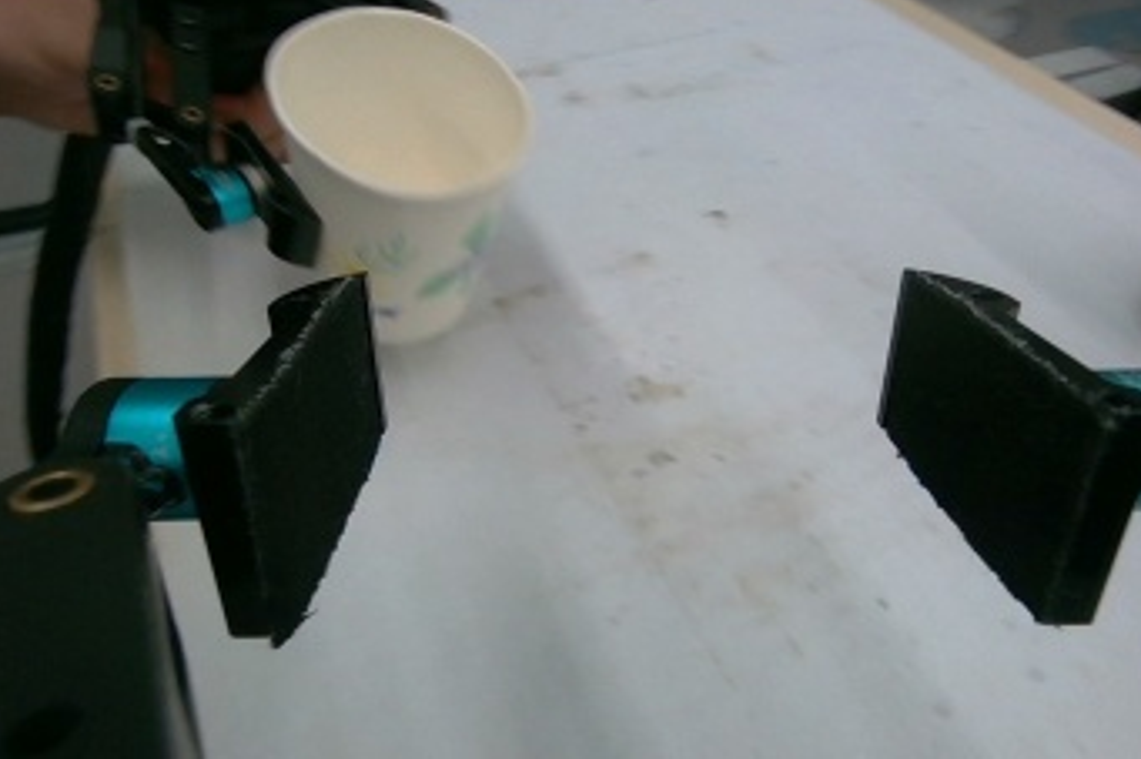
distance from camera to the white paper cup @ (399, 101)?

22.2 centimetres

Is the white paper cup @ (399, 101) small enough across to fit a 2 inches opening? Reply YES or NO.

NO

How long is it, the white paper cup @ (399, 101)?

10.2 centimetres

